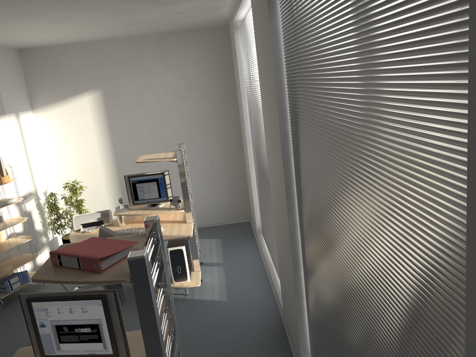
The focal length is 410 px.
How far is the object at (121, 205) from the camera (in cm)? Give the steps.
Edges: (121, 197), (121, 212)
Real span ≈ 17.0 cm
Apparent span = 212 - 197 = 15 px
Distance = focal length * real span / apparent span = 410 * 17.0 / 15 = 464.7 cm
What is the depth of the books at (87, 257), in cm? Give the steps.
Edges: (50, 251), (125, 257)
Real span ≈ 36.1 cm
Apparent span = sqrt((125 - 50)^2 + (257 - 251)^2) = 75 px
Distance = focal length * real span / apparent span = 410 * 36.1 / 75 = 197.3 cm
